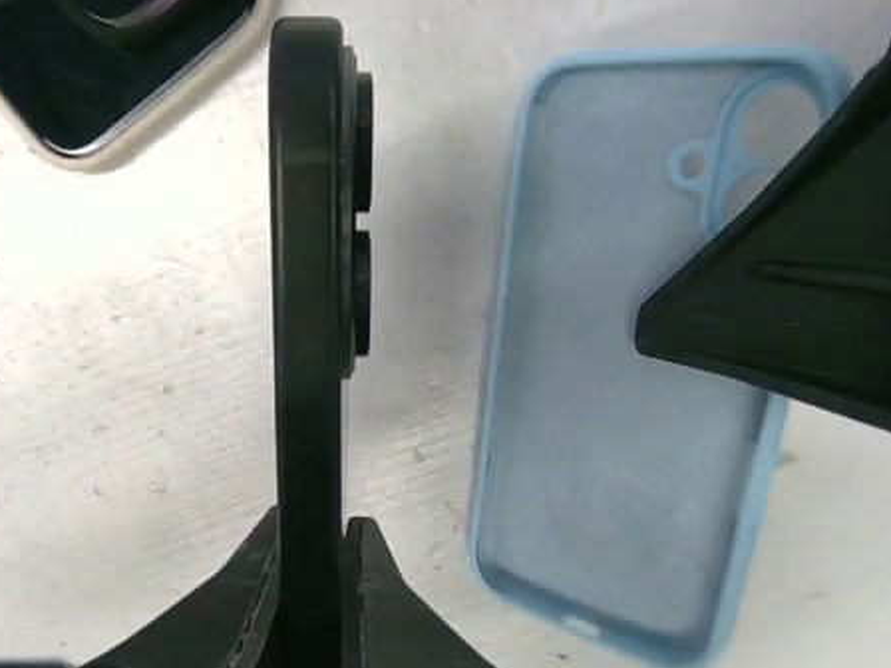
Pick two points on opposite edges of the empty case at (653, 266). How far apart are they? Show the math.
Real size ≈ 15.7 cm
Endpoints: (583, 636), (695, 49)
Size in the image = √((695 − 583)² + (636 − 49)²) = 598 px
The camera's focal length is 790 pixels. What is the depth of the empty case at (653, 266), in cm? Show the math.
Distance = focal length × real size ÷ size in the image = 790 × 15.7 ÷ 598 = 20.7 cm
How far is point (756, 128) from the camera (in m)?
0.186
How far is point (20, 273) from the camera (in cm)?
21.9
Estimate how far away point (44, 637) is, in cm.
25.4
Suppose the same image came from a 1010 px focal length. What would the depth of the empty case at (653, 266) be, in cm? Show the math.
Distance = focal length × real size ÷ size in the image = 1010 × 15.7 ÷ 598 = 26.5 cm
